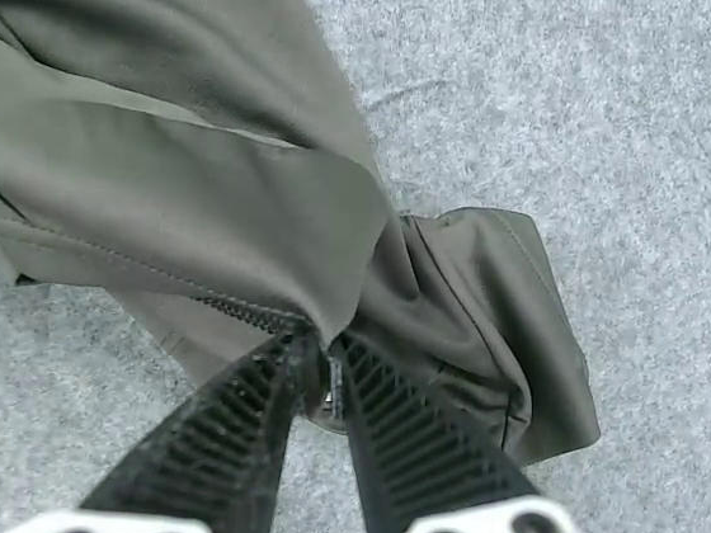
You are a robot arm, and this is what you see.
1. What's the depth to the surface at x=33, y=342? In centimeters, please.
I'd estimate 21.7 cm.
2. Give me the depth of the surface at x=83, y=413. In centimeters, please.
22.4 cm.
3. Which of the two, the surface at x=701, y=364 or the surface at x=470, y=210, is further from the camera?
The surface at x=701, y=364 lies farther out.
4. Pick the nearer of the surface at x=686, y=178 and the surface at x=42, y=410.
Should be the surface at x=42, y=410.
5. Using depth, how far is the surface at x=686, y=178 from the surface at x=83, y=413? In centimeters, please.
They're about 28.0 cm apart.
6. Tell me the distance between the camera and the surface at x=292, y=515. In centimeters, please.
25.1 cm from the camera.
